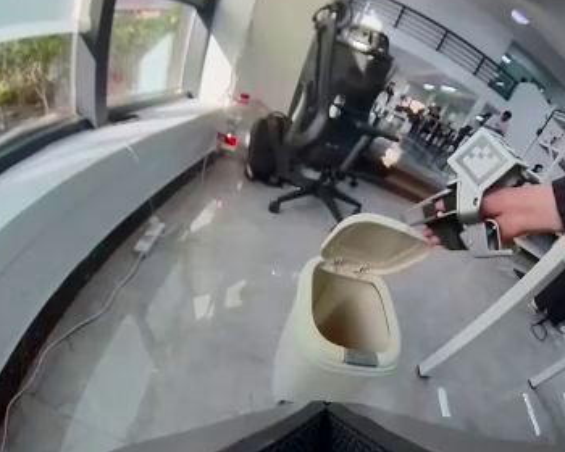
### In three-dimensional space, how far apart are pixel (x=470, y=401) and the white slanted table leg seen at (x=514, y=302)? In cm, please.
55.3 cm

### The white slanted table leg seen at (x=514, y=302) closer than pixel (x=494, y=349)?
yes

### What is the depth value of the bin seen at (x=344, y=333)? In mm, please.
646 mm

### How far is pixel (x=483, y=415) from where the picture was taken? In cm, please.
59.9 cm

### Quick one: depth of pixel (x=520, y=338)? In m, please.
1.049 m

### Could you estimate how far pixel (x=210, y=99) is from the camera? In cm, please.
168.0 cm

